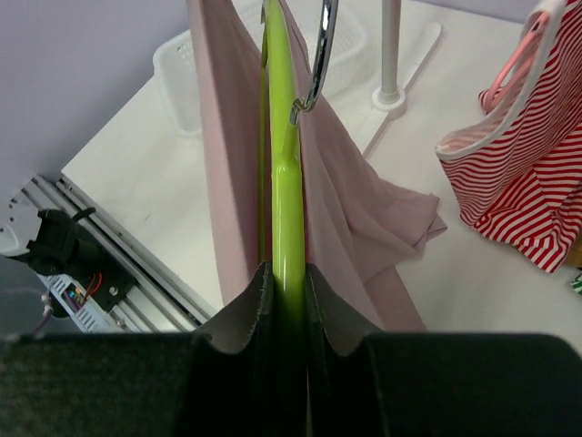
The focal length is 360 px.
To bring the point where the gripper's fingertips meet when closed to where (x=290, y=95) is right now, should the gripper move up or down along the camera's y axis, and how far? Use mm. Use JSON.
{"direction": "up", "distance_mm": 73}

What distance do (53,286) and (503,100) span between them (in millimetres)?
727

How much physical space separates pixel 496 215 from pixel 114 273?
23.21 inches

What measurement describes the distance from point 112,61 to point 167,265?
19.92 inches

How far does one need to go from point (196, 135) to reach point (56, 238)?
0.259 metres

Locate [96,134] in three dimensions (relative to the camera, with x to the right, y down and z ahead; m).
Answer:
(-0.441, -0.196, 0.786)

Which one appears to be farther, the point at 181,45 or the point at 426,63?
the point at 181,45

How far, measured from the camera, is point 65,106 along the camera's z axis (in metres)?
0.753

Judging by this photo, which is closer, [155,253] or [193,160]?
[155,253]

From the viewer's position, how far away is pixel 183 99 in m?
0.660

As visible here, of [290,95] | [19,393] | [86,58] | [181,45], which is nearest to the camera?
[19,393]

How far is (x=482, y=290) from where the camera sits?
456mm

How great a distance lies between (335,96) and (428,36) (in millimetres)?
201

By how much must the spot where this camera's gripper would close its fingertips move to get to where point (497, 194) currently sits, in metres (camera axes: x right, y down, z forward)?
(0.236, -0.052, 0.258)

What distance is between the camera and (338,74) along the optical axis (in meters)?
0.587

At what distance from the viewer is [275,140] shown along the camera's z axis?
0.142 meters

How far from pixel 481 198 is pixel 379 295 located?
6.85 inches

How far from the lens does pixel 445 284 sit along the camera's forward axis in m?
0.470

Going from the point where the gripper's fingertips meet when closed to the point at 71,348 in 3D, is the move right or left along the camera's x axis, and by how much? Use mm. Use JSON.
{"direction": "left", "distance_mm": 19}

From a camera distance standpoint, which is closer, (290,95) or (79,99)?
(290,95)

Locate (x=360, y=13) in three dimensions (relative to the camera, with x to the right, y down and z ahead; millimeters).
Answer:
(138, -436, 737)

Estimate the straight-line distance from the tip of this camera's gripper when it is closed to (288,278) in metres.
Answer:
0.027

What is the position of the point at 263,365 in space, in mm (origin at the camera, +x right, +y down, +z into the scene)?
(-6, 29, 72)

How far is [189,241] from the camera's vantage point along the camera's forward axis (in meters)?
0.601

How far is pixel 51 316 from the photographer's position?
23.89 inches

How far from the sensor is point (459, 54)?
627 millimetres

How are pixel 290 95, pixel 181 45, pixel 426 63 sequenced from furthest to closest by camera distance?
pixel 181 45 → pixel 426 63 → pixel 290 95
